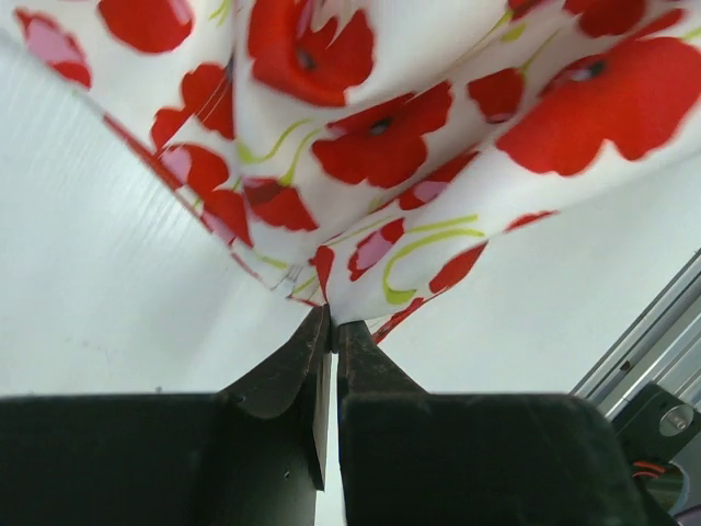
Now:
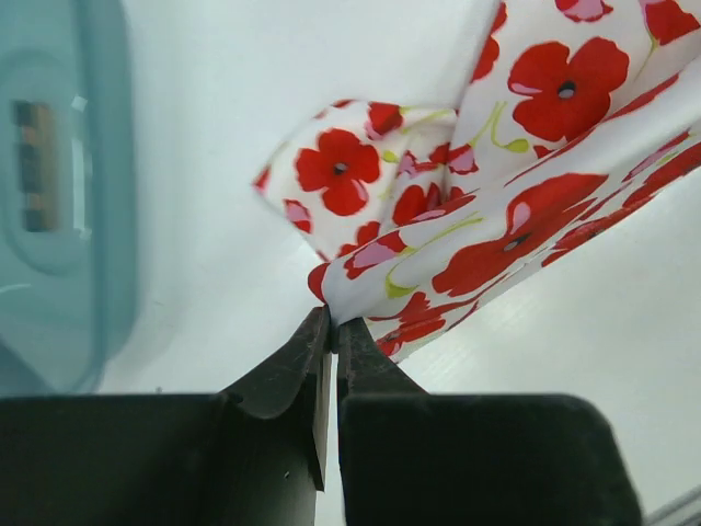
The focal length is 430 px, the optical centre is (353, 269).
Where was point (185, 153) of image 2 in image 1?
out of view
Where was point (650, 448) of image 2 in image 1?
[572, 312]
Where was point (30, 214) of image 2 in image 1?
out of view
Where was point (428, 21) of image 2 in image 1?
out of view
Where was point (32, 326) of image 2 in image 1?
out of view
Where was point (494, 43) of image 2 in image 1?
out of view
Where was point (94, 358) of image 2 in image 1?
out of view
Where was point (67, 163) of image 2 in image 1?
out of view
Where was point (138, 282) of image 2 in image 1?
out of view
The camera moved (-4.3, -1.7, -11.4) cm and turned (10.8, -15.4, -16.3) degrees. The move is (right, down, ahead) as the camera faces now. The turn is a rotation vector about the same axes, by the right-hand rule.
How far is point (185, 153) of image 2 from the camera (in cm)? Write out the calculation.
Match in image 1: out of view, so can't triangulate
Depth by eye ≈ 34.5 cm
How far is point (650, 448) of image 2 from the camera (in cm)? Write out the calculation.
Match in image 1: (572, 312)
Lens distortion: small
Without the rotation = (572, 312) rotated by (-10.8, 15.4, 16.3) degrees = (722, 511)
Shift in x = 722 − 650 = 72 px
Pixels from centre = 722 − 353 = 369 px
Depth = (focal length × move right − pixels from centre × move ahead) ÷ shift = (430 × (-4.3) − 369 × (-11.4)) ÷ 72 = (-1849 − (-4206.6)) ÷ 72 = 2357.6 ÷ 72 = 32.7 cm
